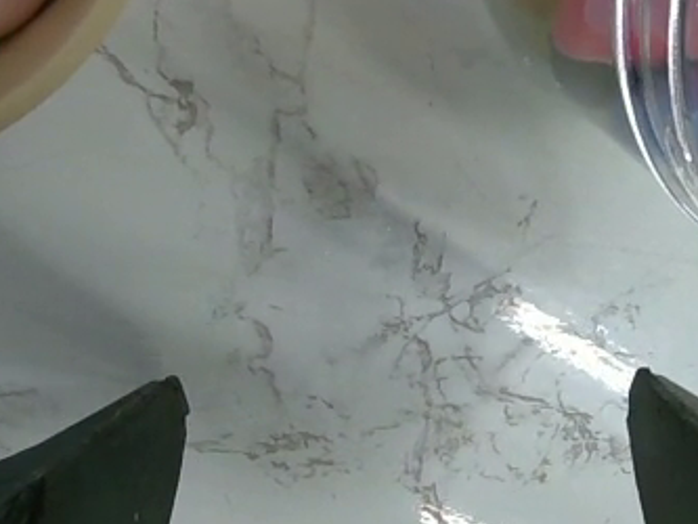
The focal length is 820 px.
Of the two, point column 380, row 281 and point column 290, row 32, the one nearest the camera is point column 290, row 32.
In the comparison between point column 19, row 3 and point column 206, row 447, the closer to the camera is point column 19, row 3.
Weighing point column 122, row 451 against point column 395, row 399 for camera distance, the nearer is point column 122, row 451.
